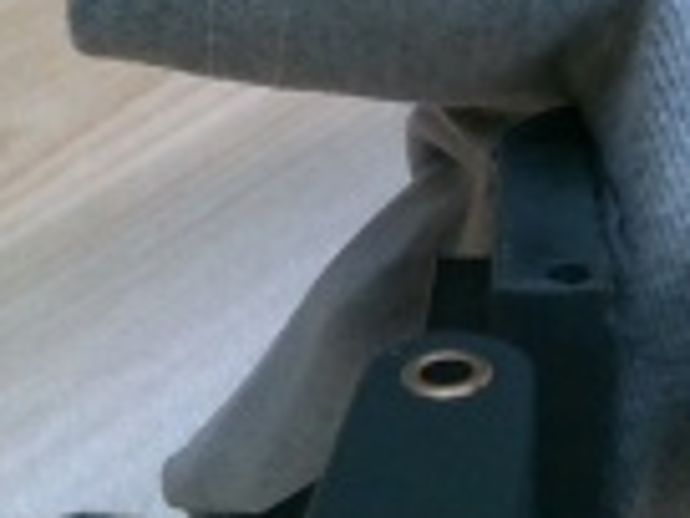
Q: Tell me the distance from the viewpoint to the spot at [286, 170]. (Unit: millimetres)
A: 268 millimetres
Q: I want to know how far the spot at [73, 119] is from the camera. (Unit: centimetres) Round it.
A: 27 centimetres
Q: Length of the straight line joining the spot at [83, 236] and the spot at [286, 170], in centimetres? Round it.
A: 5 centimetres
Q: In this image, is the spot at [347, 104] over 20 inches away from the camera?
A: No
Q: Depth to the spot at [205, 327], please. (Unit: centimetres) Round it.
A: 24 centimetres
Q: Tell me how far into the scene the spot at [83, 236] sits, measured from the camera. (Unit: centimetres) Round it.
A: 25 centimetres
